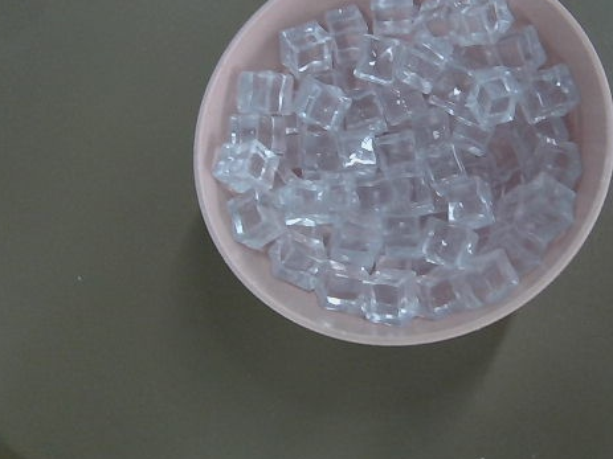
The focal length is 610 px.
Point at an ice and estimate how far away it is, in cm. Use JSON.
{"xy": [306, 45], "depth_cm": 33.2}
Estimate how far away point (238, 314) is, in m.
0.375
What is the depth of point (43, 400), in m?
0.380
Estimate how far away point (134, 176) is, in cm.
41.0
